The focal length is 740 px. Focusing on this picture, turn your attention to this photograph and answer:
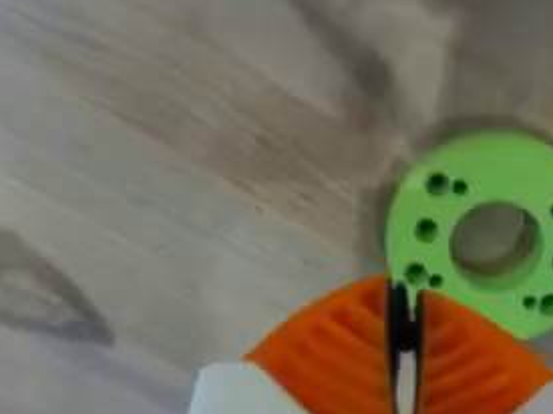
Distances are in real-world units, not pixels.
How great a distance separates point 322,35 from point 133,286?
0.140 m

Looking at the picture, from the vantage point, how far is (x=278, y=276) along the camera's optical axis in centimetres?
32.8

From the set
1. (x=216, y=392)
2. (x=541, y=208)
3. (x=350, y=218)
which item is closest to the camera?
(x=216, y=392)

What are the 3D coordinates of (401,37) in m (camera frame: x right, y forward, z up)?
(0.049, 0.291, 0.067)

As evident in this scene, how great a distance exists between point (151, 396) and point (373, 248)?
0.129m

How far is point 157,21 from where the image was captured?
30.7 cm

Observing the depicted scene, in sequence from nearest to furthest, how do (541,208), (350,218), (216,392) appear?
(216,392) < (541,208) < (350,218)

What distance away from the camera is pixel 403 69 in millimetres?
294

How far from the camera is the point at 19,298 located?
1.157 ft

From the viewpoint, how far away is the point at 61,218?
0.338 meters

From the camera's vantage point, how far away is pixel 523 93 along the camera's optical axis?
28.8 centimetres

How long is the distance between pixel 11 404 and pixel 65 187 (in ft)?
0.377

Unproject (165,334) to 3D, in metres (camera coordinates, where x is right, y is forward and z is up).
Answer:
(-0.050, 0.345, -0.059)

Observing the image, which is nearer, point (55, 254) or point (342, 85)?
point (342, 85)

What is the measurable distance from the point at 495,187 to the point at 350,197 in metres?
0.063

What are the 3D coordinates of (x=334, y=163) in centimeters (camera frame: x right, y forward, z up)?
(2.5, 31.0, 1.8)

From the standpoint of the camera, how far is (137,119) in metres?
0.319

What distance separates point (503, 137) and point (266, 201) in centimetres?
10.4

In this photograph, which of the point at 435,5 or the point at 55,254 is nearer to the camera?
the point at 435,5

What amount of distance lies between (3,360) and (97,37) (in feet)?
0.522

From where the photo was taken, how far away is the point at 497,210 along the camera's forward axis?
0.301m

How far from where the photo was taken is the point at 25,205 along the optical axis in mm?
339
